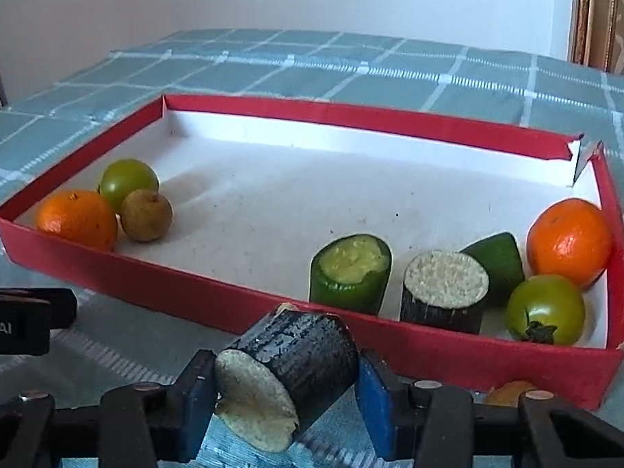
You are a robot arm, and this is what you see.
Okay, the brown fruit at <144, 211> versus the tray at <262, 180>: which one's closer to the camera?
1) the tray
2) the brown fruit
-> 2)
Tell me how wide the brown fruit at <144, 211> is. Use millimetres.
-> 29 mm
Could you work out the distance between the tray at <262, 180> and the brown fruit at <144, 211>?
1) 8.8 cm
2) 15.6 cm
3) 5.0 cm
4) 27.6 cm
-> 1)
